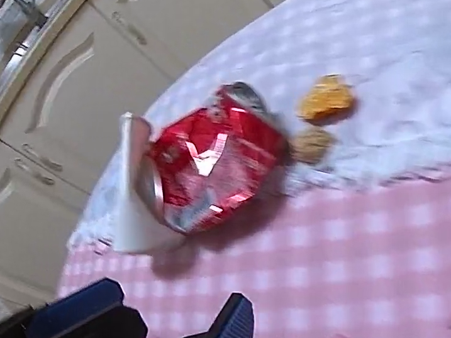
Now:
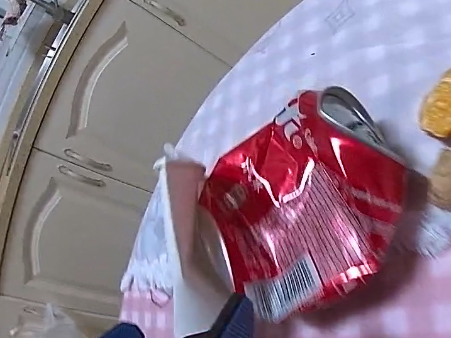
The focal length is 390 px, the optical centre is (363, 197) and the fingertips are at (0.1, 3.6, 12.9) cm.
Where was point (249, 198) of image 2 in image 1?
[180, 155]
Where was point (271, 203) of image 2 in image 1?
[193, 158]
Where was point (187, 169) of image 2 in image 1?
[143, 126]
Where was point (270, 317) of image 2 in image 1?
[180, 227]
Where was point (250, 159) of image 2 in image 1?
[185, 129]
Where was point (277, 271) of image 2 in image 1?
[190, 201]
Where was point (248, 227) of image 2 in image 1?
[176, 173]
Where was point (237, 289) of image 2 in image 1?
[162, 209]
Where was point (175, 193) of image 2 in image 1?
[131, 136]
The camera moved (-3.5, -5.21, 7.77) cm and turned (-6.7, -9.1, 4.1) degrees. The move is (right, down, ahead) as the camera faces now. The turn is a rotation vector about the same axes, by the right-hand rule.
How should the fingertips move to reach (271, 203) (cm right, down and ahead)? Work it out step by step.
Match in image 1: (193, 158)
Lens distortion: large, but it has little effect on this depth
Without the rotation = (193, 158) rotated by (6.7, 9.1, -4.1) degrees = (257, 124)
Disparity in y = 124 − 203 = -79 px
Pixels from centre = 124 − 197 = -73 px
Depth = (focal length × move down − pixels from centre × move ahead) ÷ disparity = (390 × (-5.21) − (-73) × 7.77) ÷ (-79) = (-2031.9 − (-567.21)) ÷ (-79) = -1464.69 ÷ (-79) = 18.5 cm
Right of the camera = (x − centre x) × depth ÷ focal length = (271 − 363) × 18.5 ÷ 390 = -4.4 cm
Down from the camera = (y − centre y) × depth ÷ focal length = (203 − 197) × 18.5 ÷ 390 = 0.3 cm
From the fingertips = (right, down, depth) − fingertips = (-4.4, 0.3, 18.5) − (0.1, 3.6, 12.9) = (-4.5, -3.3, 5.6) cm
Would closing now pinch that exact spot? no
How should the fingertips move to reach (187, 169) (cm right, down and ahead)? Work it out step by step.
Match in image 1: (143, 126)
Lens distortion: too large to triangulate
Depth ≈ 15.4 cm
Right of the camera ≈ -7.5 cm
Down from the camera ≈ -1.2 cm
From the fingertips = (right, down, depth) − fingertips = (-7.5, -1.2, 15.4) − (0.1, 3.6, 12.9) = (-7.6, -4.8, 2.5) cm
Would closing now pinch that exact spot? no
